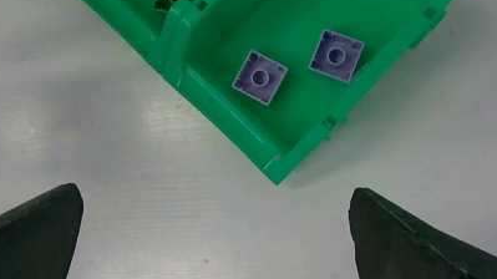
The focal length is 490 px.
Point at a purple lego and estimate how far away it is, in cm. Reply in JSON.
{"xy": [260, 77], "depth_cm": 36.8}
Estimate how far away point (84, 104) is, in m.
0.414
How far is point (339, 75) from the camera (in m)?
0.361
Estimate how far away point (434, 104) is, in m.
0.364
